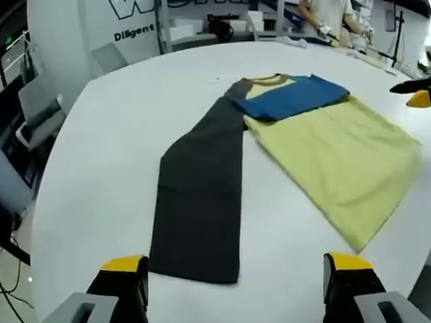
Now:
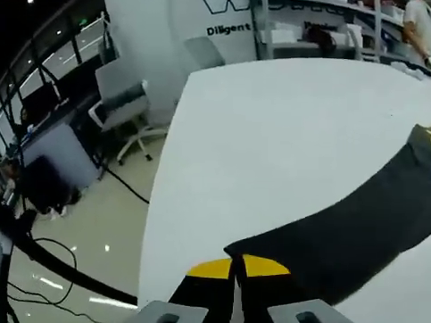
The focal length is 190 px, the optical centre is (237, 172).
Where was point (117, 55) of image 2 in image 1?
[36, 74]
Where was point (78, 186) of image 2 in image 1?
[18, 210]
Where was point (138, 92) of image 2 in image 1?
[56, 106]
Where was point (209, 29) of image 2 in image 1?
[116, 35]
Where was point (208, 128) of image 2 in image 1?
[80, 121]
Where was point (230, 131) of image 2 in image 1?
[90, 120]
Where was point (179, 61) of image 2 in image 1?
[89, 70]
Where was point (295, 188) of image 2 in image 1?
[108, 140]
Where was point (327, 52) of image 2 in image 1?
[224, 40]
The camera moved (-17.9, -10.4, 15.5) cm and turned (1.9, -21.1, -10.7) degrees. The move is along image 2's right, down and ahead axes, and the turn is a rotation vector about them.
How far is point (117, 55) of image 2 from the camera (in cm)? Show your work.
Match in image 1: (36, 74)
Lens distortion: too large to triangulate
Depth ≈ 141.5 cm
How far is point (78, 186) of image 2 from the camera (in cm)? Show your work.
Match in image 1: (18, 210)
Lens distortion: too large to triangulate
Depth ≈ 139.7 cm
